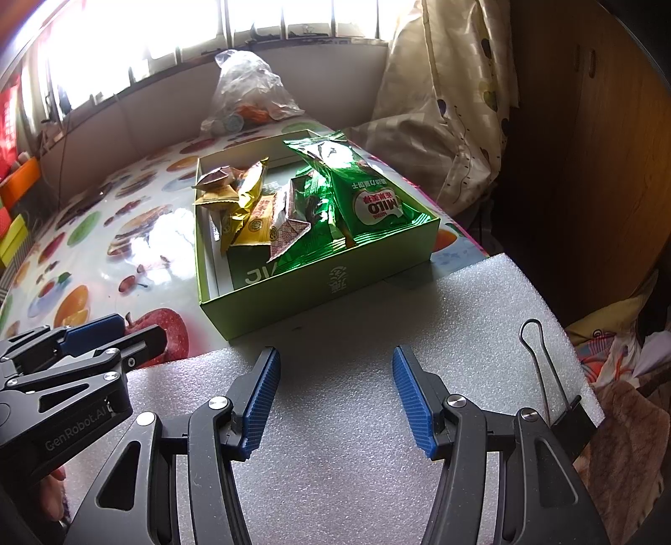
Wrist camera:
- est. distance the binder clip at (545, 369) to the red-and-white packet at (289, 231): 17 cm.
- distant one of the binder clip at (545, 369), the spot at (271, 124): The spot at (271, 124).
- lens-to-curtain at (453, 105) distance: 42 cm.
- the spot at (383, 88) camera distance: 55 cm.
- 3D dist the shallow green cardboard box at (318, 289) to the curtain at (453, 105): 56 cm.
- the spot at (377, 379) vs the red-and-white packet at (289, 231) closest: The spot at (377, 379).
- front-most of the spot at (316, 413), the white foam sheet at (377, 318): The spot at (316, 413).
